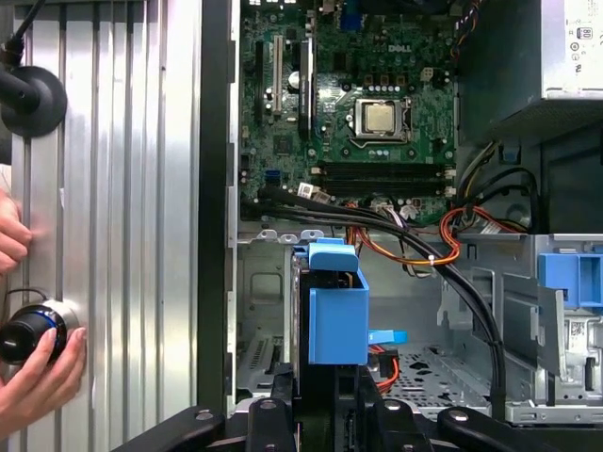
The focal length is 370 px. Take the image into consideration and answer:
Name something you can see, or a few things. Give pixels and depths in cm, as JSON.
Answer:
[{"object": "disk", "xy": [334, 312], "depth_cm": 11.8}]

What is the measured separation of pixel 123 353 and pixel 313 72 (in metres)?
0.379

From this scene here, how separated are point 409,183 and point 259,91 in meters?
0.197

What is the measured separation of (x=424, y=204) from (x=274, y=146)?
18.2cm

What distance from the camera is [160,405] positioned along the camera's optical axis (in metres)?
0.436

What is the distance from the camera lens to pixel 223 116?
26.5cm

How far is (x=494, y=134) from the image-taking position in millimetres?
381

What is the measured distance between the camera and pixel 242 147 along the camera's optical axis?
41.9cm

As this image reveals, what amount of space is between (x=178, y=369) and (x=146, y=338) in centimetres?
5.2

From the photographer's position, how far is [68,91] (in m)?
0.437

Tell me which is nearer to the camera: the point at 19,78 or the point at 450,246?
the point at 450,246

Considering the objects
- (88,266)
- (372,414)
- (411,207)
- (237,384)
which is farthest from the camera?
(88,266)

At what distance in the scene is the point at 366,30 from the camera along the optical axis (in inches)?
16.70

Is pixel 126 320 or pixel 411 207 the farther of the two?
pixel 126 320

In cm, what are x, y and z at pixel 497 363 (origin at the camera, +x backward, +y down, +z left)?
(-29.8, 10.8, -15.8)

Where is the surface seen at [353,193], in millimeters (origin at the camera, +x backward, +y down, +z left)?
(-416, -41, -58)

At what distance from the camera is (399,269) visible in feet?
1.436

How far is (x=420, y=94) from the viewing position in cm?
42.4
